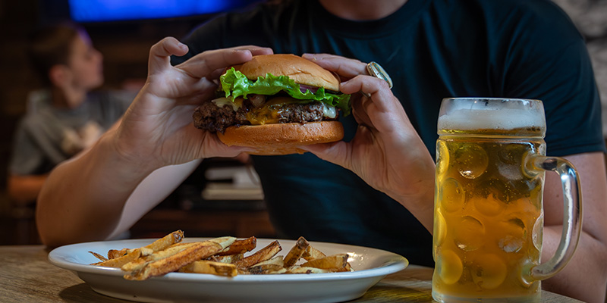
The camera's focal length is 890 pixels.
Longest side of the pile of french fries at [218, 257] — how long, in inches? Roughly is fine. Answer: About 8 in.
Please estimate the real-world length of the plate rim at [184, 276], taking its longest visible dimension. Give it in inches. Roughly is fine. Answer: About 11 in.
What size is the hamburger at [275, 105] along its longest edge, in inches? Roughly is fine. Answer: About 6 in.
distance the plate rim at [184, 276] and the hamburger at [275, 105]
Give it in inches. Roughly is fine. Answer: About 10 in.
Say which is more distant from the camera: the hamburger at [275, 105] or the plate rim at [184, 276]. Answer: The hamburger.
